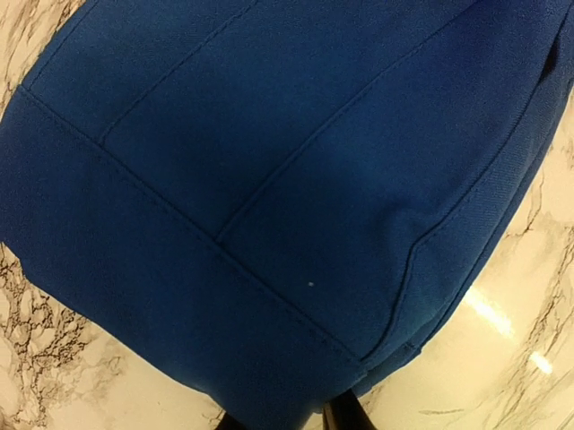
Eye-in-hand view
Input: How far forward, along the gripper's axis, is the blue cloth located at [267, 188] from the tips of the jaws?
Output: About 4 centimeters.
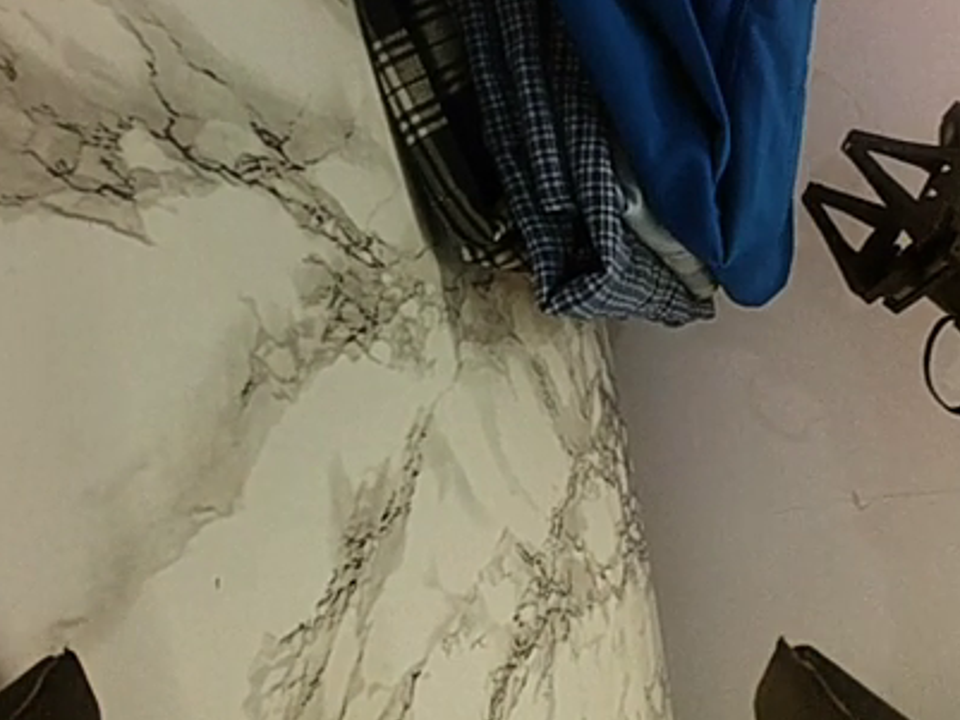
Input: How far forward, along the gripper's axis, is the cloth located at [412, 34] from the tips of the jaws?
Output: About 24 centimeters.
